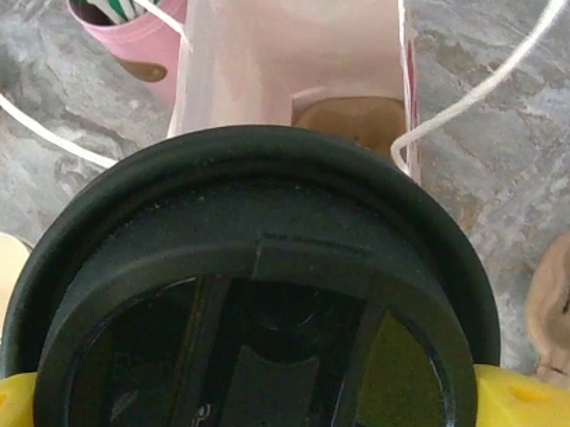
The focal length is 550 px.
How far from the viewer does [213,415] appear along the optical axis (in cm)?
8.3

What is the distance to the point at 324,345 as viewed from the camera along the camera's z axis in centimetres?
8.2

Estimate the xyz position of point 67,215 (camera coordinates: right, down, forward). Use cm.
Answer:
(-3.5, 0.0, 8.6)

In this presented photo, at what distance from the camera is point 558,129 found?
1.561 ft

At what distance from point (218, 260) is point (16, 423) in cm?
3.7

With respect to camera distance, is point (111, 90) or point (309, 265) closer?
point (309, 265)

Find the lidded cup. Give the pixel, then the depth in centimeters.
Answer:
(249, 377), 8.2 centimeters

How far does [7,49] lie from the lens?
64.0cm

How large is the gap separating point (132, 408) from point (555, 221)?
448 millimetres

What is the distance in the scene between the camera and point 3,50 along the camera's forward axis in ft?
2.105

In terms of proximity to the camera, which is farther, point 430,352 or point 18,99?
point 18,99

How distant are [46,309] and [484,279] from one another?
74 millimetres

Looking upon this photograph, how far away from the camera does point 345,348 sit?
81mm

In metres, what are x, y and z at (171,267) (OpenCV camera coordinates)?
(-0.015, 0.007, 0.072)

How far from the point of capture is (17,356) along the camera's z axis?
3.57 inches

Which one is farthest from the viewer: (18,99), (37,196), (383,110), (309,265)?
(18,99)

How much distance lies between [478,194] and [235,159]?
42.6 centimetres

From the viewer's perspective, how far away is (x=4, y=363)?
0.298 ft
